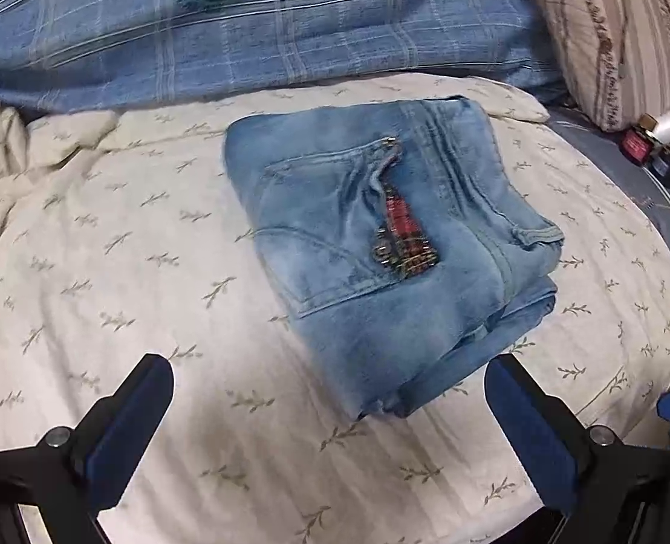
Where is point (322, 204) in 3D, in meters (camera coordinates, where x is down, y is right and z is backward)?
(-0.042, -0.008, -0.226)

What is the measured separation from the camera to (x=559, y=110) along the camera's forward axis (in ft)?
1.864

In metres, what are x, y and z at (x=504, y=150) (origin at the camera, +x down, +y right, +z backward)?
(-0.134, 0.191, -0.369)

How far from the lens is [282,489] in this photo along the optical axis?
0.174m

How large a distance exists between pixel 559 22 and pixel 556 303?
1.609ft

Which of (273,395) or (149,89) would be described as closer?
(273,395)

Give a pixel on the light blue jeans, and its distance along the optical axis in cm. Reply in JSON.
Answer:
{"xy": [388, 247], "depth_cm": 20.7}

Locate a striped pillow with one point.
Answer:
(630, 35)

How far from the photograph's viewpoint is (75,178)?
0.997 ft

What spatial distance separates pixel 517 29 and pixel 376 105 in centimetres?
44.0

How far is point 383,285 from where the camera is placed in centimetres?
19.0

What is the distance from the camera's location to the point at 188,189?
11.92 inches

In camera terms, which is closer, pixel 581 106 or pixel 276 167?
pixel 276 167

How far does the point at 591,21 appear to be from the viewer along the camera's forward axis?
0.364 metres

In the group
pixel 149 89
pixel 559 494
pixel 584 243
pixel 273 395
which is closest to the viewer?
pixel 559 494

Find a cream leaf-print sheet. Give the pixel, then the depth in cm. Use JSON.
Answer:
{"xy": [116, 307], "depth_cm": 22.3}

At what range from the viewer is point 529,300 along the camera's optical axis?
0.240m

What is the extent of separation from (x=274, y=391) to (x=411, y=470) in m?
0.092

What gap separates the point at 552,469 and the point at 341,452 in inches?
5.56

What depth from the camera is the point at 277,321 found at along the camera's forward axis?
0.232 meters
